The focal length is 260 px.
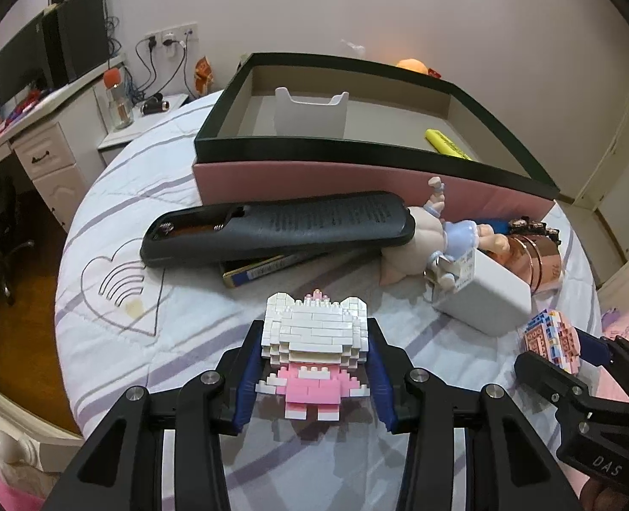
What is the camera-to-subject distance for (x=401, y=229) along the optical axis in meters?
0.120

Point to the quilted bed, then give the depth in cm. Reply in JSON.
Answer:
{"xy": [118, 218], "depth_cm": 14.8}

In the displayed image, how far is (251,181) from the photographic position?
5.34 inches

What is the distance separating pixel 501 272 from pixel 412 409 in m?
0.092

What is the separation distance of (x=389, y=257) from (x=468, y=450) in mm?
102

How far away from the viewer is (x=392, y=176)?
0.461 ft

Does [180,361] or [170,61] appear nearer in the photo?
[180,361]

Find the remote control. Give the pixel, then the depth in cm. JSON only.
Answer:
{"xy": [275, 228], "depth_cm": 12.1}

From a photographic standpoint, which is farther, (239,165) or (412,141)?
(412,141)

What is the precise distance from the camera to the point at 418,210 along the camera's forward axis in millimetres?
137

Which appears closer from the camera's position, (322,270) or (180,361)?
(180,361)

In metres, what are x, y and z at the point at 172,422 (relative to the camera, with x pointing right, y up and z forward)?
(-0.044, -0.051, 0.060)

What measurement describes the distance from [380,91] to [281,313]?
12.78 inches

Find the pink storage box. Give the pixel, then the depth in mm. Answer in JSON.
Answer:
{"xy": [360, 184], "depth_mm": 142}

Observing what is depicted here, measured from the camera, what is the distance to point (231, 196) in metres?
0.141

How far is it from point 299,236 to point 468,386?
0.393 ft

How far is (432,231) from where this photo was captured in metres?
0.131

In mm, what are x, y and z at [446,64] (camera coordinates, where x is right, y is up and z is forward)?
(641, 925, 900)

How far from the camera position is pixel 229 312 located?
0.123 meters

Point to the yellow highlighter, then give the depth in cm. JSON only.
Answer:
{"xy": [446, 143], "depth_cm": 22.6}

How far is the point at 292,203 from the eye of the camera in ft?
0.439
